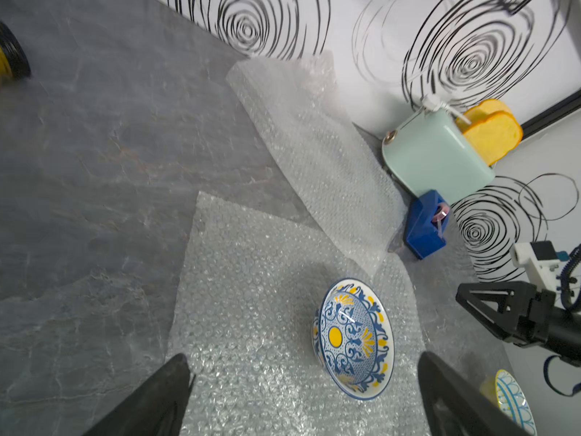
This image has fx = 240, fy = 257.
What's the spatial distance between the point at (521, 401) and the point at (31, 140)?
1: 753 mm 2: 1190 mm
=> 1
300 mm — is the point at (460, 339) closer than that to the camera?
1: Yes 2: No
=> 2
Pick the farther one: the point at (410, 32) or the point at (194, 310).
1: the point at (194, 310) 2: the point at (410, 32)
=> 2
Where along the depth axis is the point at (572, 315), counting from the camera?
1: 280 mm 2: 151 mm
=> 1
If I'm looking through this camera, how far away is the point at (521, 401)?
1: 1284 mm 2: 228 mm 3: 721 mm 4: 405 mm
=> 4
